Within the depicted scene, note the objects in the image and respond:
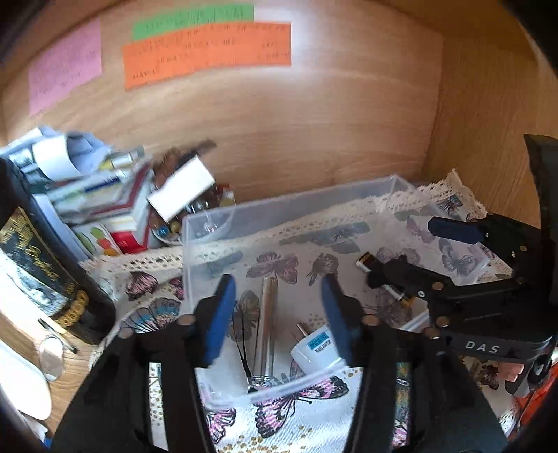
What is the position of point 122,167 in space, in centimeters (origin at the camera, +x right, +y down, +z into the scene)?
(-15.0, -5.5, 15.9)

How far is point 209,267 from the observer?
225 mm

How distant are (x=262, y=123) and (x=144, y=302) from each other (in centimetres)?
25.6

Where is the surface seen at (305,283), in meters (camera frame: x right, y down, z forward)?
(0.027, 0.061, 0.215)

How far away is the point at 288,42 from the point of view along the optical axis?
19.4cm

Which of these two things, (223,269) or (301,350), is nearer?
(301,350)

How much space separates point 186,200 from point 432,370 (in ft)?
0.77

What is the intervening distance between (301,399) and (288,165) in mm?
292

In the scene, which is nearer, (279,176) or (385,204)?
(385,204)

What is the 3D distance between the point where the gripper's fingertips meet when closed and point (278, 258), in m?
0.11

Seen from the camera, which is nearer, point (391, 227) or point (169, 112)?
point (169, 112)

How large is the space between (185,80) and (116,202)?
0.526 feet

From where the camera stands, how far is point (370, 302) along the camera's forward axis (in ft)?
0.63

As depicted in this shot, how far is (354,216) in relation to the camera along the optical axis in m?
0.29

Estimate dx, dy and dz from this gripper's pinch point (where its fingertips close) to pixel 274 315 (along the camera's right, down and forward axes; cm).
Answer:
(-0.4, 4.9, 5.6)

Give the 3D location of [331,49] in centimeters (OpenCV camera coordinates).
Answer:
(7.0, -23.5, 20.8)

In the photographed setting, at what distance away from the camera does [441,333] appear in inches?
2.39

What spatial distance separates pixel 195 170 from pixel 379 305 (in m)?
0.23

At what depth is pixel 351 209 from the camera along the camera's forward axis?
28.8 cm

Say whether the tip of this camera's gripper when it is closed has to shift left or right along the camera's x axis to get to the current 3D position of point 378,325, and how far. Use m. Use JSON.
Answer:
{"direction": "right", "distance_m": 0.040}

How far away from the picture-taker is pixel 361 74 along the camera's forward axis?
24.1cm

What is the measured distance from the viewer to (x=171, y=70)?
17.8 centimetres

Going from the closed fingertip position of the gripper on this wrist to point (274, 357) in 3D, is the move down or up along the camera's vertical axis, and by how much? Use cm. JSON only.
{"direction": "down", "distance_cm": 7.6}

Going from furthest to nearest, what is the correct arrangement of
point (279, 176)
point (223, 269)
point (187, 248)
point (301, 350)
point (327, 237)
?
point (279, 176) > point (327, 237) > point (223, 269) > point (187, 248) > point (301, 350)

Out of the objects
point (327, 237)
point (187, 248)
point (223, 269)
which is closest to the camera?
point (187, 248)

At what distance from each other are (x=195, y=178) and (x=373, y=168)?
1.012ft

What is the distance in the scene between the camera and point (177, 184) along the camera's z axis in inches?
7.88
